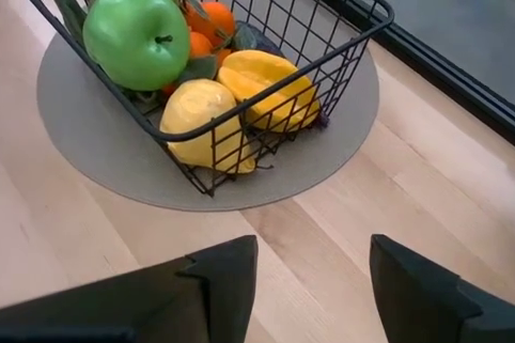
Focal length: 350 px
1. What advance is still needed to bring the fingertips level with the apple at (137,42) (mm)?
194
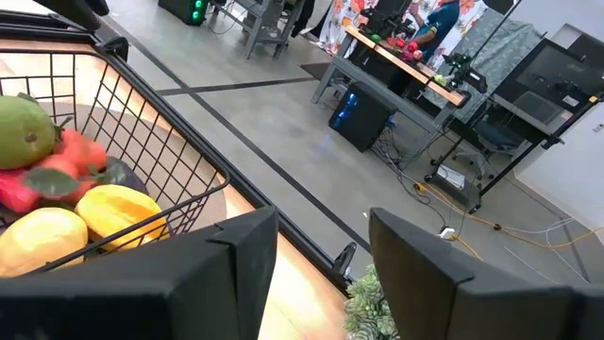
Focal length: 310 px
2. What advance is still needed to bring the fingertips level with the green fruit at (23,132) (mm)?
216
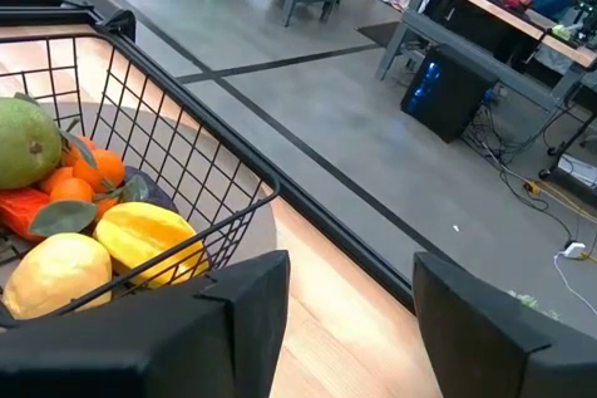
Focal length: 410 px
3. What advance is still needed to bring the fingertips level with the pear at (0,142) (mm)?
229
